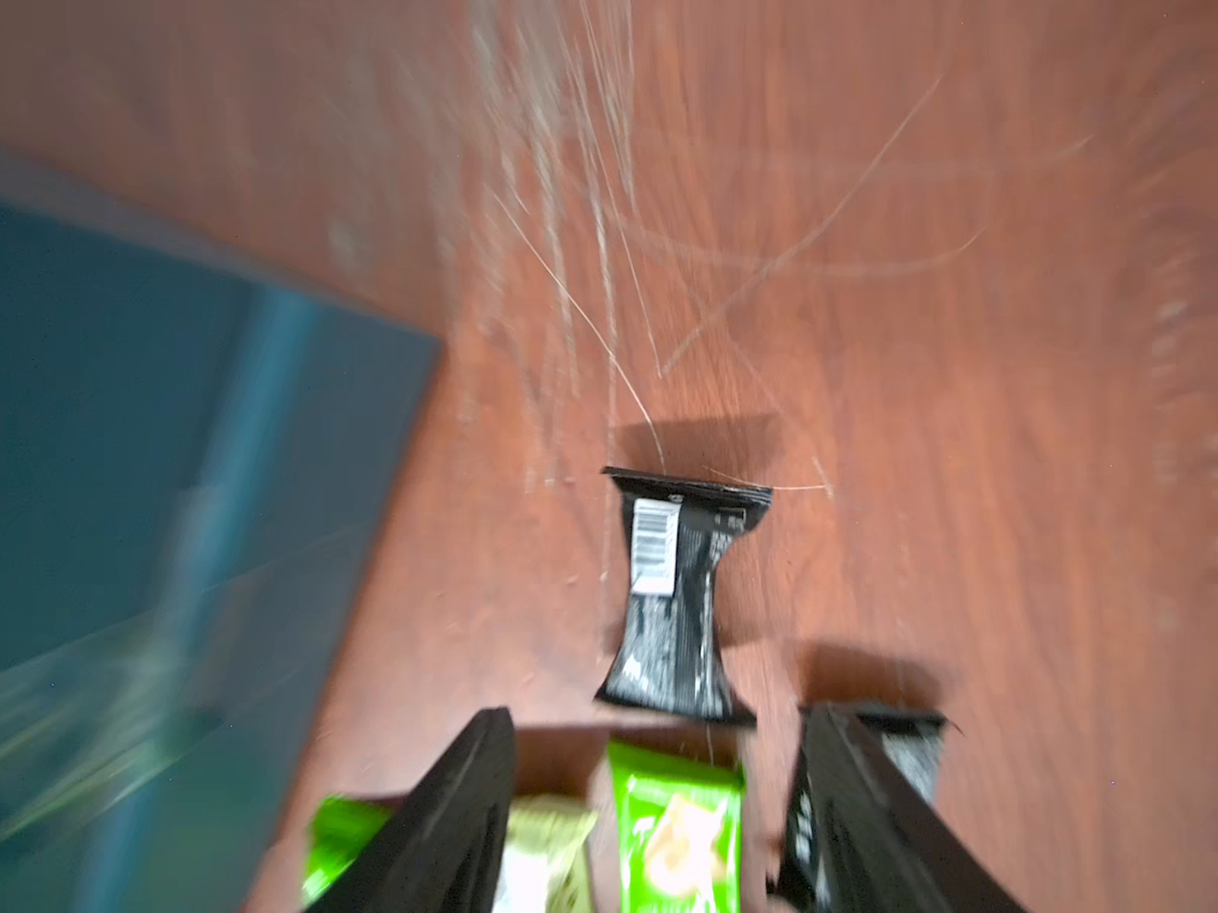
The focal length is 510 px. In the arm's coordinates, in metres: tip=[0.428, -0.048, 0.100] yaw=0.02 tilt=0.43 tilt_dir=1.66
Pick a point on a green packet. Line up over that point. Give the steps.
Green packet: pixel (676, 796)
Spot straight below the gripper: (680, 615)
Error right in the picture ≈ 0.000 m
Error up in the picture ≈ -0.060 m
Picture right, in the arm's axes = (cos(yaw), sin(yaw)) = (cos(0.02), sin(0.02)) = (1.000, 0.020)
Picture up, in the arm's axes = (-sin(yaw), cos(yaw)) = (-0.020, 1.000)
Move = error right · picture right + error up · picture up = 0.000 · (1.000, 0.020) + (-0.060) · (-0.020, 1.000) = (0.001, -0.060) m
New position = tip + move = (0.428, -0.048) + (0.001, -0.060) = (0.429, -0.108) m
Length of the move = √(0.001² + (-0.060)²) = 0.060 m
Lined up before moving (within 0.02 m)? 0.060 ≥ 0.02, so no
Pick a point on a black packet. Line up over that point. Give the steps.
Black packet: pixel (686, 518)
Spot straight below the gripper: (680, 615)
Error right in the picture ≈ 0.002 m
Error up in the picture ≈ 0.029 m
Picture right, in the arm's axes = (cos(yaw), sin(yaw)) = (cos(0.02), sin(0.02)) = (1.000, 0.020)
Picture up, in the arm's axes = (-sin(yaw), cos(yaw)) = (-0.020, 1.000)
Move = error right · picture right + error up · picture up = 0.002 · (1.000, 0.020) + 0.029 · (-0.020, 1.000) = (0.001, 0.029) m
New position = tip + move = (0.428, -0.048) + (0.001, 0.029) = (0.429, -0.019) m
Length of the move = √(0.001² + 0.029²) = 0.029 m
Lined up before moving (within 0.02 m)? 0.029 ≥ 0.02, so no
